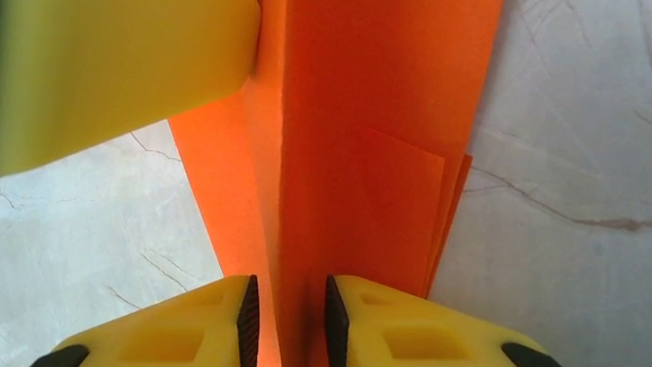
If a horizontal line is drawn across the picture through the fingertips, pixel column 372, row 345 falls below it.
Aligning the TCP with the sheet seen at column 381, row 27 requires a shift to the right.
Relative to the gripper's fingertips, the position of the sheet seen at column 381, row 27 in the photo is higher.
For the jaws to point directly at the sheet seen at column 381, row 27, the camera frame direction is up.
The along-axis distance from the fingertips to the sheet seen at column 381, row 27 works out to 1.7 centimetres.
